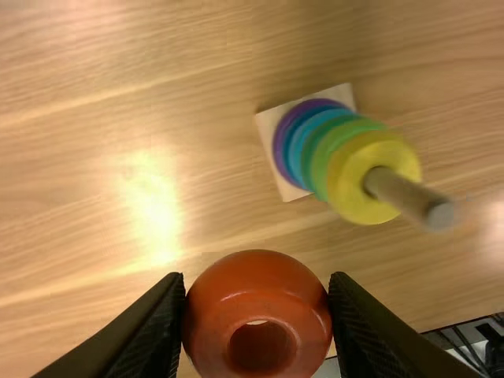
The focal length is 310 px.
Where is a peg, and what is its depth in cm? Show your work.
Pixel: (409, 198)
Edge pixels: (402, 213), (420, 183)
Size in pixels = sqrt((420 - 402)^2 + (213 - 183)^2) = 35 px
Actual size: about 1.4 cm
Depth = focal length * actual size / size in pixels = 310 * 1.4 / 35 = 12.4 cm
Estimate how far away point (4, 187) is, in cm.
27.5
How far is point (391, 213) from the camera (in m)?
0.161
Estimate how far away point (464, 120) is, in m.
0.294
